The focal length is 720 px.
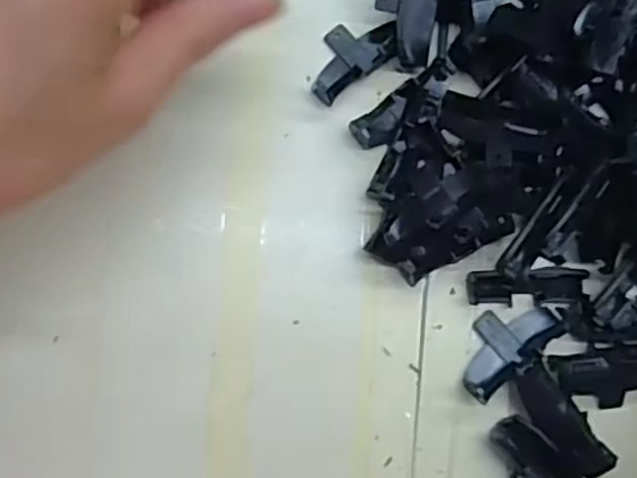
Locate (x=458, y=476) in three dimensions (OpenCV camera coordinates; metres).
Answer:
(0.047, 0.081, 0.248)

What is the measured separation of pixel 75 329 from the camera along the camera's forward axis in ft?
0.785

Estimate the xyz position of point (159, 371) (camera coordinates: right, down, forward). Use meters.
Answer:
(-0.053, 0.044, 0.241)

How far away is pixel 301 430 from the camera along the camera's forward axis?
9.62 inches

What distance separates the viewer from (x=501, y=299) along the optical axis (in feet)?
0.840

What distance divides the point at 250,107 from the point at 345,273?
6.7cm

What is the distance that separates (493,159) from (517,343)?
0.065m

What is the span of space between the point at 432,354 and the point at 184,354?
85 millimetres

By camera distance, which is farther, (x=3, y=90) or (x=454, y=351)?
(x=454, y=351)

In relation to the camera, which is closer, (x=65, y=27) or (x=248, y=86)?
(x=65, y=27)

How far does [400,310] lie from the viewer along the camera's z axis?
25.2cm

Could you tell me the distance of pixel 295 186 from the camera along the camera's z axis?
0.252m

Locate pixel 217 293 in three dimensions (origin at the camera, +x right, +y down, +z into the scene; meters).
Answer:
(-0.035, 0.019, 0.245)

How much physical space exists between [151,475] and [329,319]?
0.255ft

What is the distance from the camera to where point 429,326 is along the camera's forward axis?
252 millimetres

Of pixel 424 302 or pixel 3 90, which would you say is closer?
pixel 3 90

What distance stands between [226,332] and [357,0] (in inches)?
5.08

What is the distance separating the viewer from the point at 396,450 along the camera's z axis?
24.7cm

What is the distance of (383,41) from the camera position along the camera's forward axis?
0.258m

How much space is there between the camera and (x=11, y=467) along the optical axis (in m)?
0.232
